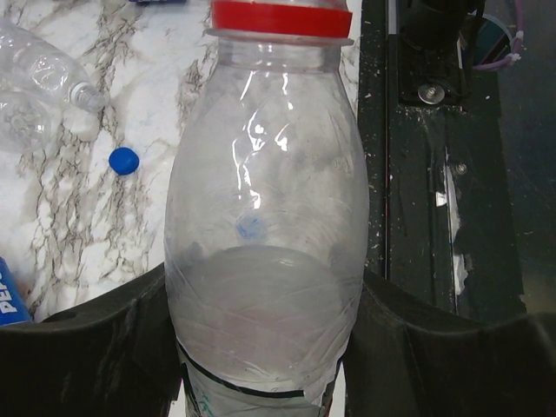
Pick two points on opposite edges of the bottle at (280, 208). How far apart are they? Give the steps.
True size ≈ 5.4 cm
Opposite edges: (167, 208), (367, 208)
Size in the image = 367 − 167 = 200 px
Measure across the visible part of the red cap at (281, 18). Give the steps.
True size ≈ 3.0 cm
Opposite edges: (212, 13), (349, 24)
Size in the image = √((349 − 212)² + (24 − 13)²) = 137 px
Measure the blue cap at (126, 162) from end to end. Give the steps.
True size ≈ 3.2 cm
Opposite edges: (114, 150), (134, 171)
Size in the image = √((134 − 114)² + (171 − 150)²) = 29 px
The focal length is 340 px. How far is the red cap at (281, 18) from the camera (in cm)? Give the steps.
Distance = focal length × true size ÷ size in the image = 340 × 3.0 ÷ 137 = 7.4 cm
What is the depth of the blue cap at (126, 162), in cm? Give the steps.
Distance = focal length × true size ÷ size in the image = 340 × 3.2 ÷ 29 = 37.5 cm
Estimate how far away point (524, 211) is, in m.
0.342
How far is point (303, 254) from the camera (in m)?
0.079
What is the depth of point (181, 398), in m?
0.296
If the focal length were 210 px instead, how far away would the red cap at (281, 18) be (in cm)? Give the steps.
Distance = focal length × true size ÷ size in the image = 210 × 3.0 ÷ 137 = 4.6 cm
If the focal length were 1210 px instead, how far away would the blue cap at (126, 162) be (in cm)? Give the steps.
Distance = focal length × true size ÷ size in the image = 1210 × 3.2 ÷ 29 = 133.5 cm
